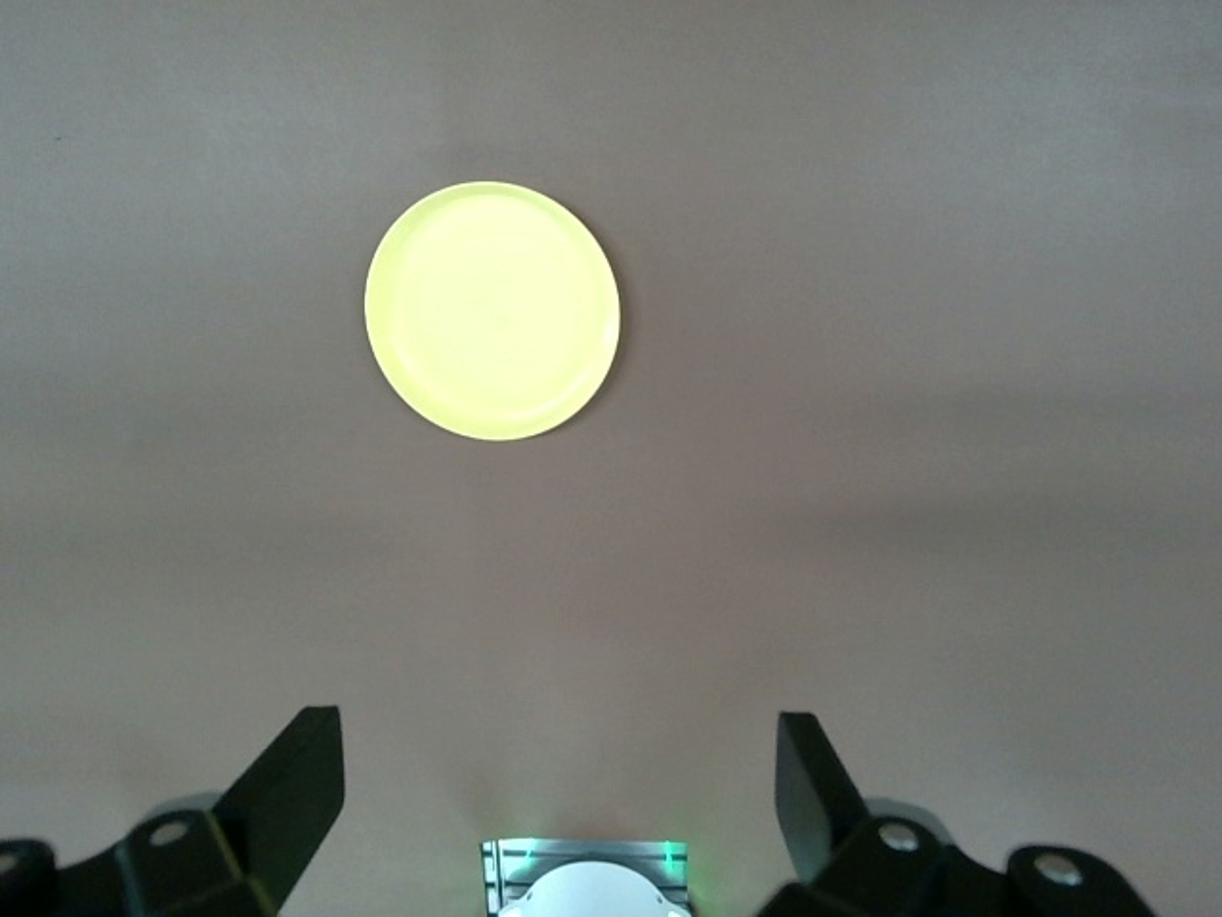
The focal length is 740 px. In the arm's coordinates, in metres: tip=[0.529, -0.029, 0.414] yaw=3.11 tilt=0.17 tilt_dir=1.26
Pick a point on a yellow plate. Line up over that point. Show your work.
Yellow plate: pixel (489, 291)
Spot straight below the gripper: (621, 391)
Gap right in the picture: about -0.095 m
Gap up in the picture: about 0.075 m
Picture right, in the arm's axes = (cos(yaw), sin(yaw)) = (cos(3.11), sin(3.11)) = (-1.000, 0.032)
Picture up, in the arm's axes = (-sin(yaw), cos(yaw)) = (-0.032, -1.000)
Move = gap right * picture right + gap up * picture up = -0.095 * (-1.000, 0.032) + 0.075 * (-0.032, -1.000) = (0.093, -0.078) m
Goal = tip + move = (0.529, -0.029) + (0.093, -0.078) = (0.622, -0.107) m
Distance to move = sqrt(0.093^2 + (-0.078)^2) = 0.121 m
Lined up before moving (within 0.02 m)? 0.121 >= 0.02, so no
